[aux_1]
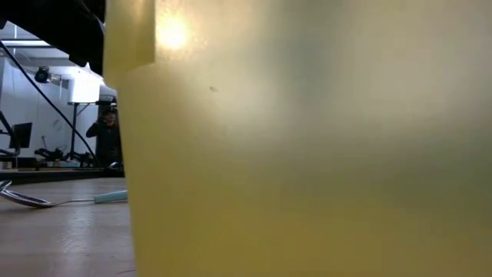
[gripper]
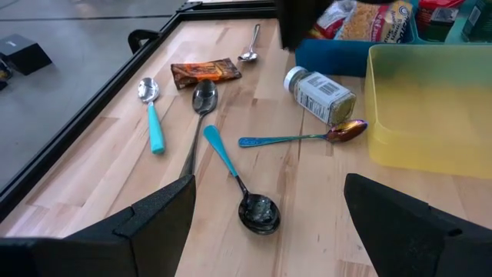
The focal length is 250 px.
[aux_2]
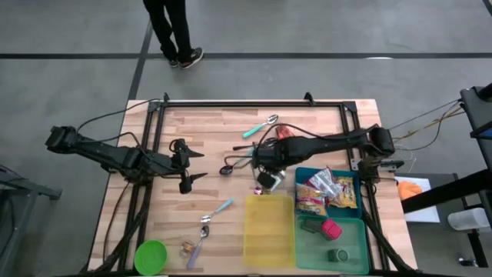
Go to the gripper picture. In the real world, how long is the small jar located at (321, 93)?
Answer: 4.4 in
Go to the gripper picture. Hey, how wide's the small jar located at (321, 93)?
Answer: 2.2 in
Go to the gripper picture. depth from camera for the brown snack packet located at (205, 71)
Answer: 18.6 in
